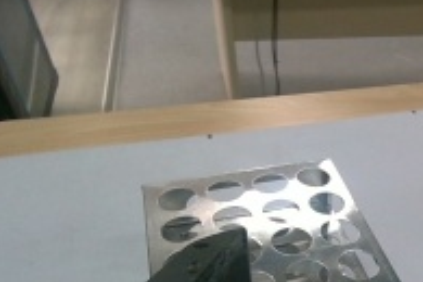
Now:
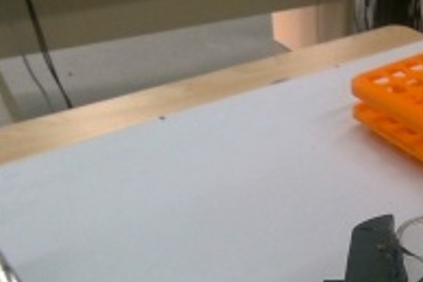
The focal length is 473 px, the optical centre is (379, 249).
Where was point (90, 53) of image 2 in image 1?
[296, 46]
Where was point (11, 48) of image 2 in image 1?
[249, 33]
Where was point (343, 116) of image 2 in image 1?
out of view
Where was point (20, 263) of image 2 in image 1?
hidden
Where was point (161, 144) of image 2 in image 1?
[414, 134]
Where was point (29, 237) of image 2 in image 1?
hidden
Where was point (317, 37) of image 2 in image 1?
out of view
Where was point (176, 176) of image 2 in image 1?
out of view
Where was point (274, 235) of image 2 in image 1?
out of view
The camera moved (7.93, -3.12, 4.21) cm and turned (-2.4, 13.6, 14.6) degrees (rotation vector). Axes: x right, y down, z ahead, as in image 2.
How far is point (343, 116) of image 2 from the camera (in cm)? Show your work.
In image 1: out of view, so can't triangulate
Depth by eye ≈ 44.5 cm
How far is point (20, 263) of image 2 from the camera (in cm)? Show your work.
In image 1: hidden, so can't triangulate
Depth by eye ≈ 28.9 cm
